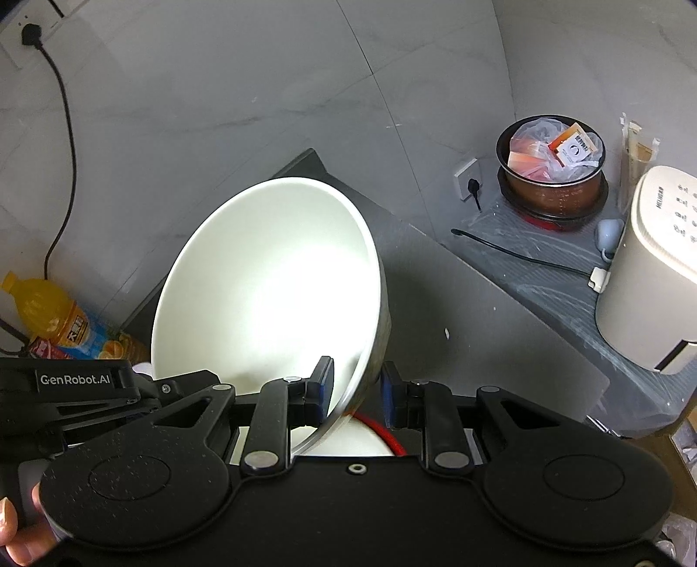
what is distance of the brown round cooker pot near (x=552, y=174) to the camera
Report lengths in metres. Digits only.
0.457

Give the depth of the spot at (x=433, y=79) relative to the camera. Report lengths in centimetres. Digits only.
50.7

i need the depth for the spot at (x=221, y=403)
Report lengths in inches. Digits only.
3.0

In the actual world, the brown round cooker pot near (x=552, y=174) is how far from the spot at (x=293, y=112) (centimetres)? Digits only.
44.4

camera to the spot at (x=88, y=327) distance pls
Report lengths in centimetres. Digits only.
33.7

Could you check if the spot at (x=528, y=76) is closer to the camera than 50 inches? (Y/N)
Y

